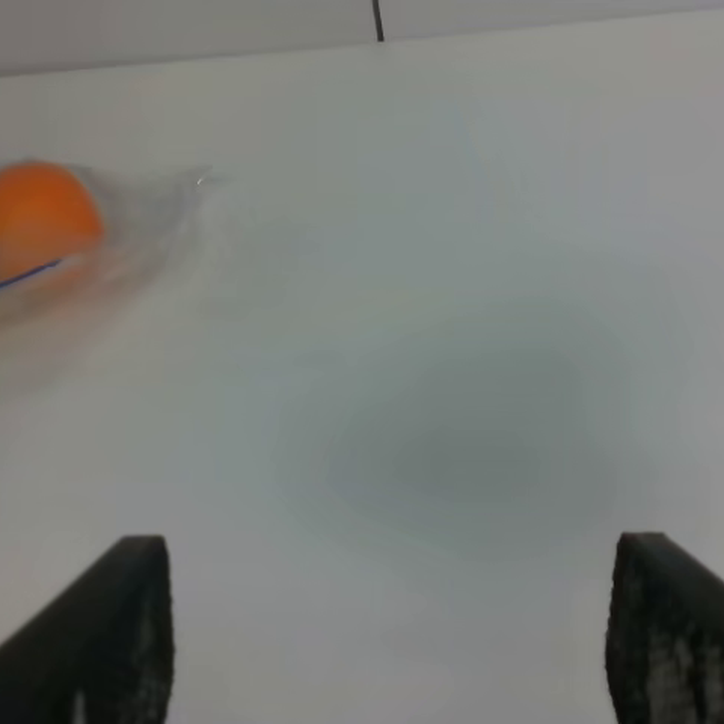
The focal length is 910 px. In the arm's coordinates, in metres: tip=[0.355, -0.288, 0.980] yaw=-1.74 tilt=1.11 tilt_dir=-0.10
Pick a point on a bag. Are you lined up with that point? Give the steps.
Bag: at (12, 243)
Where the gripper would land, going straight down: below the picture
Error right in the picture ≈ -0.212 m
Error up in the picture ≈ 0.315 m
Picture right, in the arm's axes = (cos(yaw), sin(yaw)) = (cos(-1.74), sin(-1.74)) = (-0.168, -0.986)
Picture up, in the arm's axes = (-sin(yaw), cos(yaw)) = (0.986, -0.168)
Move = error right · picture right + error up · picture up = -0.212 · (-0.168, -0.986) + 0.315 · (0.986, -0.168) = (0.346, 0.156) m
Goal = tip + move = (0.355, -0.288) + (0.346, 0.156) = (0.701, -0.132) m
Length of the move = √(0.346² + 0.156²) = 0.380 m
Lined up (within 0.02 m)? 0.380 ≥ 0.02, so no
